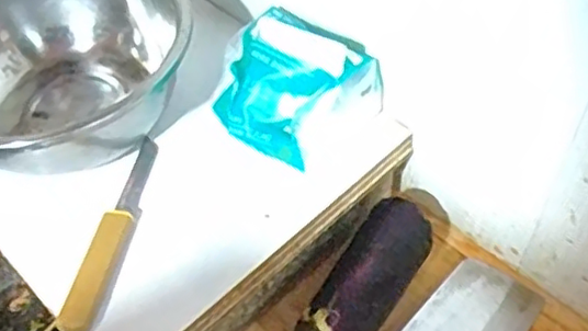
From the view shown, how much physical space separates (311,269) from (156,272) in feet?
0.46

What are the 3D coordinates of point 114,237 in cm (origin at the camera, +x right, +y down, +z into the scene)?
(-13.3, 5.3, 50.5)

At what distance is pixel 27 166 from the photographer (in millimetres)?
527

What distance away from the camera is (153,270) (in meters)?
0.49

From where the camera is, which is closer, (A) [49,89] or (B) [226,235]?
(B) [226,235]

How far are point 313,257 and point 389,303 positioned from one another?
7.5 cm

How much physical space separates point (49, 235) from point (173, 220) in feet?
0.75

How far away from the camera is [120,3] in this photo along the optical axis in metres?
0.59

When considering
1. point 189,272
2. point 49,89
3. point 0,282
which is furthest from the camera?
point 0,282

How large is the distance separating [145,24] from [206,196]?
0.16 m

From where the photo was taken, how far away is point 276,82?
52.7cm

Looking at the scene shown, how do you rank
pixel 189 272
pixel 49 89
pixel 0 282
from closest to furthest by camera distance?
pixel 189 272, pixel 49 89, pixel 0 282

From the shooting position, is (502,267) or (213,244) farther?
(502,267)

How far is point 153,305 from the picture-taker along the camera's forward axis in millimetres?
476

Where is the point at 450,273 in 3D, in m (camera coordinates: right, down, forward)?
(0.132, 0.091, 0.567)

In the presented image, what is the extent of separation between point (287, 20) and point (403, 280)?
0.23m

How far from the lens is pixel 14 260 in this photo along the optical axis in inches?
26.44

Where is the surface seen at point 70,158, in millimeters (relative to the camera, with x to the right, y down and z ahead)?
(-175, -6, 532)

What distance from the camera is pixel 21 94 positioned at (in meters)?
0.61

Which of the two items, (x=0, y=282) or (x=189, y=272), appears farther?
(x=0, y=282)

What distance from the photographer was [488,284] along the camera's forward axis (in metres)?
0.56

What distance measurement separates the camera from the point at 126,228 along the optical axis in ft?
1.68

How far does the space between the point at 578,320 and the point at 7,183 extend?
0.52 m
